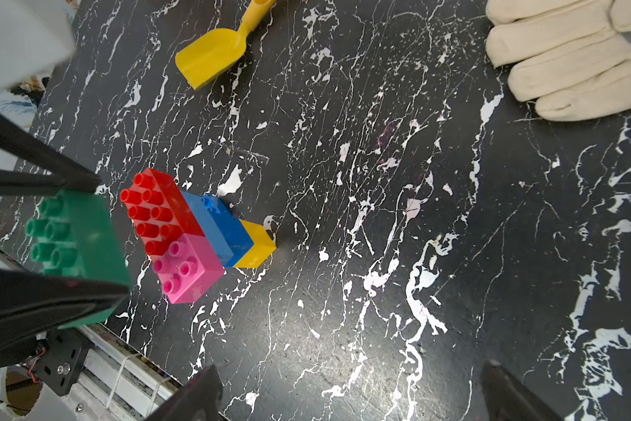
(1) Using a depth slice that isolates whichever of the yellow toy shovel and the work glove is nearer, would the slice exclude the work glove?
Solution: no
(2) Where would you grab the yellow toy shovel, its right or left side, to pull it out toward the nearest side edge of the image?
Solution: left
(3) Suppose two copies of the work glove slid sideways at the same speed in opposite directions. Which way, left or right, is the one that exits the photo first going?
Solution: right
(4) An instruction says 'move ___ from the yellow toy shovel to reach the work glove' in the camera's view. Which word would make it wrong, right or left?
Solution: left
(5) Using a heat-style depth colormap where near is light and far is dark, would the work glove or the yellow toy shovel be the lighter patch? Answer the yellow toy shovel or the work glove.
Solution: the work glove
